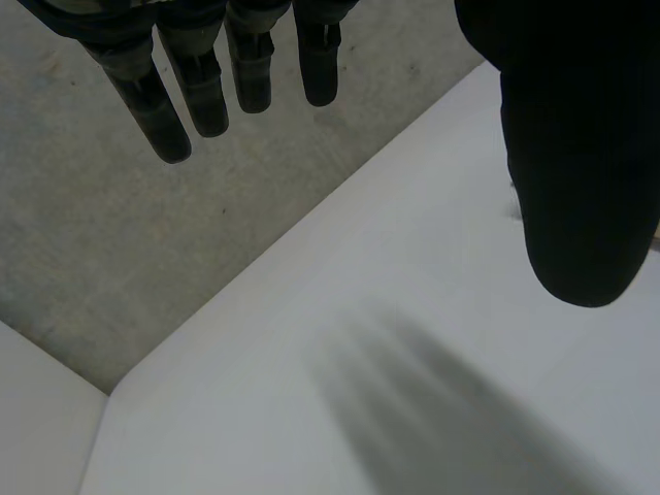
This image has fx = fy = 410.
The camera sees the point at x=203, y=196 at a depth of 0.668 metres.
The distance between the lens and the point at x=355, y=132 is 0.726 metres.
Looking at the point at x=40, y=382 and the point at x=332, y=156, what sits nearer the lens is the point at x=40, y=382.
